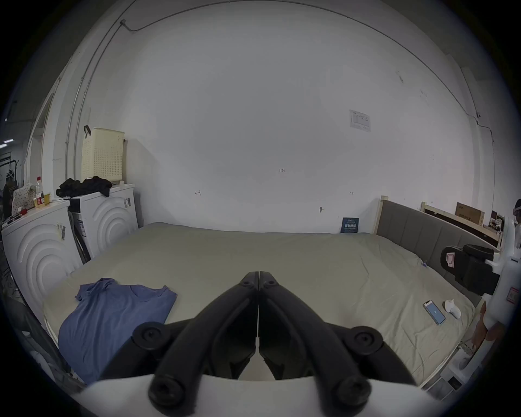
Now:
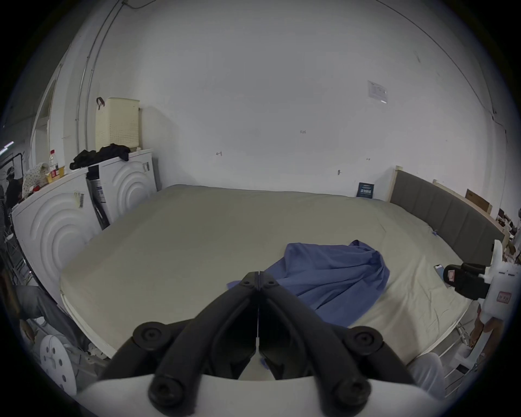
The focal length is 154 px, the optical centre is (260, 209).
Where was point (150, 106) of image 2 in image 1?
[134, 138]
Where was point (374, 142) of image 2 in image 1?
[357, 175]
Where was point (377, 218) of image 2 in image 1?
[360, 257]
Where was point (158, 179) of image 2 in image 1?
[140, 215]
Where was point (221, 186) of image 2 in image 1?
[201, 226]
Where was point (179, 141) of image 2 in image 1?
[160, 177]
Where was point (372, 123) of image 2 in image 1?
[355, 155]
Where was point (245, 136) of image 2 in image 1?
[223, 176]
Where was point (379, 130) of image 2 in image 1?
[362, 161]
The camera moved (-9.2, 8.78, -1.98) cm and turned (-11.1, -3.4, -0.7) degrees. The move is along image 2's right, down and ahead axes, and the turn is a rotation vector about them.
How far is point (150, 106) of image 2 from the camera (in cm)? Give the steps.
Match in image 1: (134, 138)
Lens distortion: too large to triangulate
Depth ≈ 94.8 cm
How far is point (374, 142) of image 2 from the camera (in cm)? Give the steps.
Match in image 1: (357, 175)
Lens distortion: too large to triangulate
Depth ≈ 98.6 cm
